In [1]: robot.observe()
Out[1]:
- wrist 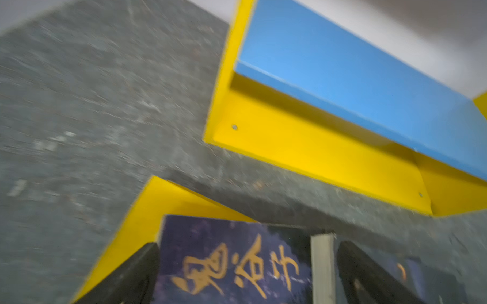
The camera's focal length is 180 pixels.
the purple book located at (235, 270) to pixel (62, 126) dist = 26.5 cm
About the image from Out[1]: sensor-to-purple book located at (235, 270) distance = 16.2 cm
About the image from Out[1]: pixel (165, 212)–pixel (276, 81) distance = 16.5 cm
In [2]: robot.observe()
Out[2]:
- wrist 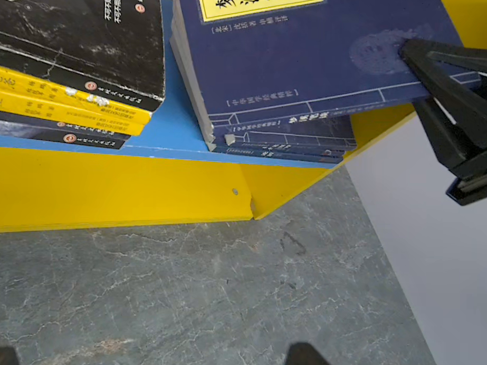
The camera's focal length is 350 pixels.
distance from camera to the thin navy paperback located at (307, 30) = 28.4 cm
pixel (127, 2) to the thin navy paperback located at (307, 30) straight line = 13.9 cm
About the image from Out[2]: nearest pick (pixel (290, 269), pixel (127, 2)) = Pixel (127, 2)
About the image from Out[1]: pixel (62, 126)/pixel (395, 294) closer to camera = Pixel (395, 294)
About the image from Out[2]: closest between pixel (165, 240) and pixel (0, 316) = Pixel (0, 316)
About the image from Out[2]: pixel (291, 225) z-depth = 58.2 cm
